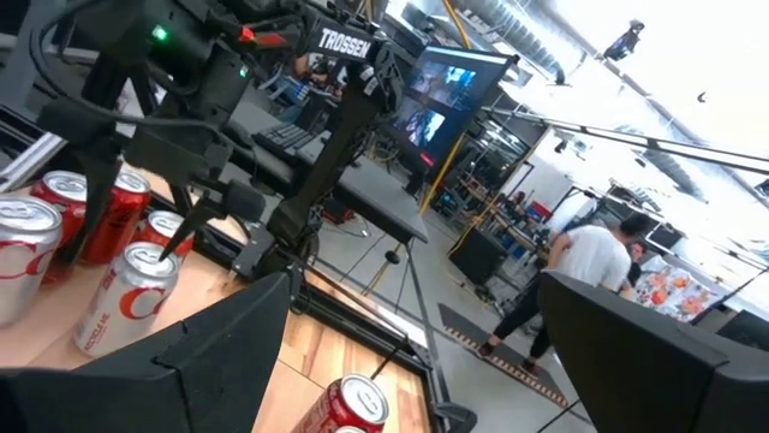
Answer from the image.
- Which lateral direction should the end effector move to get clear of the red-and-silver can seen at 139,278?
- Right
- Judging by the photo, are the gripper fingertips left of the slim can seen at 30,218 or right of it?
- Right
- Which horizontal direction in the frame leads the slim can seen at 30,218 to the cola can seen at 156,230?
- Right
